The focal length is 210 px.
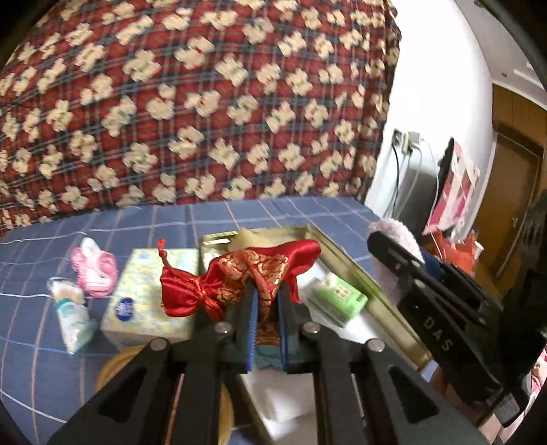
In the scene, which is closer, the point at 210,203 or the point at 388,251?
the point at 388,251

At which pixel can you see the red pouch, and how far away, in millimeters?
(239, 277), 122 millimeters

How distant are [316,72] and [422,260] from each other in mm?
538

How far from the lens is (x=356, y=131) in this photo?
0.57 m

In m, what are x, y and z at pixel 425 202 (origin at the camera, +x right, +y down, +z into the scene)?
(0.773, -0.153, 0.800)

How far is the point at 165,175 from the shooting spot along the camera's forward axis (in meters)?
0.42

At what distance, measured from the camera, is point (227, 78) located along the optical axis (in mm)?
355

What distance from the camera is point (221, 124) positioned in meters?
0.41

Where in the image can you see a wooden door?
(509, 192)

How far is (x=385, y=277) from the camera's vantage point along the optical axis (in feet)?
0.44

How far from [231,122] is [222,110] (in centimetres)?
3.7

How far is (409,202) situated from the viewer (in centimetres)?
73.6

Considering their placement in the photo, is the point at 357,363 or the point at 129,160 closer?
the point at 357,363

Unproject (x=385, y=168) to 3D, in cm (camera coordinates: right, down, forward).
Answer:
(47.2, -26.3, 71.5)

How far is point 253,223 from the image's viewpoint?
0.45 m

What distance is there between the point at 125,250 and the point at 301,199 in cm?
47.1

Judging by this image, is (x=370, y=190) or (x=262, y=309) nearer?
(x=262, y=309)

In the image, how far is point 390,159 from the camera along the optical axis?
2.303 ft

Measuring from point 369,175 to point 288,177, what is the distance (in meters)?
0.31

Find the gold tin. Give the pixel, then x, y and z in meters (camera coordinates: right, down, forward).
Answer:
[345,260], at (0.114, 0.039, 0.290)
